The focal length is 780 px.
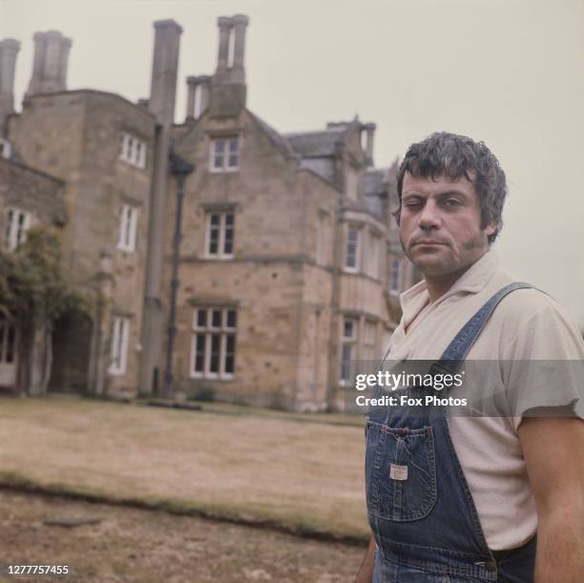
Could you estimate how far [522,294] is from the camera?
61.0 inches

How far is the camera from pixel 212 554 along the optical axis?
5.02 metres

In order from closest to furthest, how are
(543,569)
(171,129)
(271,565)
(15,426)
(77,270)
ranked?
(543,569) → (271,565) → (15,426) → (77,270) → (171,129)

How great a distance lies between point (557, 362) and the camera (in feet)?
4.72

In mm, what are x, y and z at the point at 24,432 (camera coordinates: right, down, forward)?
(-3710, 1958, 10859)

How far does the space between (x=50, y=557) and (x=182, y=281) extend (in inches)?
706

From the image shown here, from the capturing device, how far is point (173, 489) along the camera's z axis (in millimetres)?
7016

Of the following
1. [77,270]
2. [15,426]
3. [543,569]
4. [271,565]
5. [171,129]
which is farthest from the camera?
[171,129]

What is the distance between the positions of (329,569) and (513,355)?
3771 millimetres

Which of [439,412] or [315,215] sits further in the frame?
[315,215]

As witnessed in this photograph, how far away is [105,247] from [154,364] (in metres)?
4.10

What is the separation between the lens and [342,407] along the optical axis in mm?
22344

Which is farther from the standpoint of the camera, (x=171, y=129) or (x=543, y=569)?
(x=171, y=129)

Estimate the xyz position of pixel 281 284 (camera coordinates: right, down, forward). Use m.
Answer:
(-0.30, -0.18, 21.36)

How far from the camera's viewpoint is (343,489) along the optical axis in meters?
7.84

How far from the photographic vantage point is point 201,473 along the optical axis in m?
8.23

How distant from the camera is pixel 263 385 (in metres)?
21.3

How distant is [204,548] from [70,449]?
4.85 meters

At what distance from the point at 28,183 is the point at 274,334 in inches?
293

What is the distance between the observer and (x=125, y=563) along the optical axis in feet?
15.4

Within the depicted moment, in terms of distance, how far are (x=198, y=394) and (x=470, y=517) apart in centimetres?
2045

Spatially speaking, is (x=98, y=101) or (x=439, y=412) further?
(x=98, y=101)

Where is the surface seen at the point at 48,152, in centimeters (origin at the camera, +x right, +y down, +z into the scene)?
(-621, -355, 1997)
